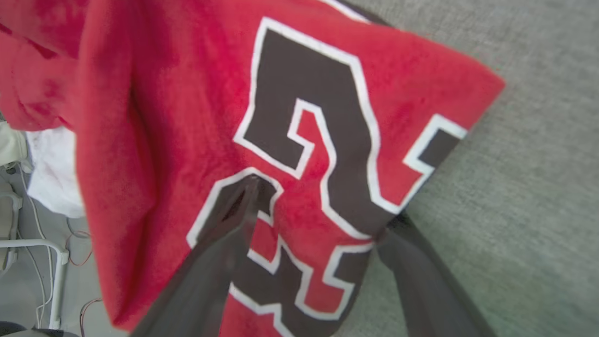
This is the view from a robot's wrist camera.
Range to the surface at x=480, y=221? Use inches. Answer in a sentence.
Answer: The camera is separated from the surface at x=480, y=221 by 2.8 in.
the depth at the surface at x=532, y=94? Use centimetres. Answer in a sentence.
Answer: From the lens, the surface at x=532, y=94 is about 6.0 cm away.
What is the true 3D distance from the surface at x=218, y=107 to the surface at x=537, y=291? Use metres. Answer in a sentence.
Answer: The distance separating the surface at x=218, y=107 and the surface at x=537, y=291 is roughly 0.114 m.
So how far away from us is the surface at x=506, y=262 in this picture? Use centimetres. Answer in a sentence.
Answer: From the lens, the surface at x=506, y=262 is about 7.0 cm away.
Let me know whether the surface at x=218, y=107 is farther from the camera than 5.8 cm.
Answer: yes
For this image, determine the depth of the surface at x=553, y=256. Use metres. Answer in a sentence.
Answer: The estimated depth of the surface at x=553, y=256 from the camera is 0.064 m.
